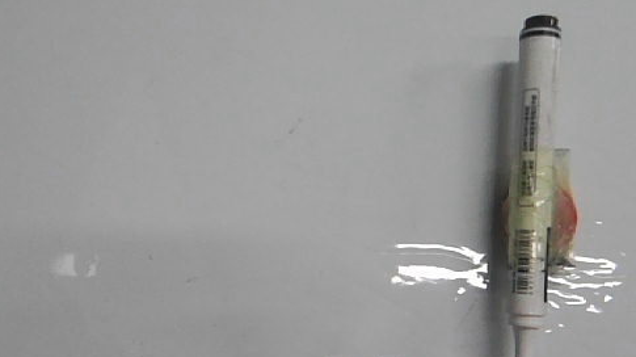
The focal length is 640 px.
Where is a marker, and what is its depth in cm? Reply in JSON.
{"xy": [530, 189], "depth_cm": 23.8}
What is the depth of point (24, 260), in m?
0.255
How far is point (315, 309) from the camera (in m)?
0.257
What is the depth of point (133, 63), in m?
0.262
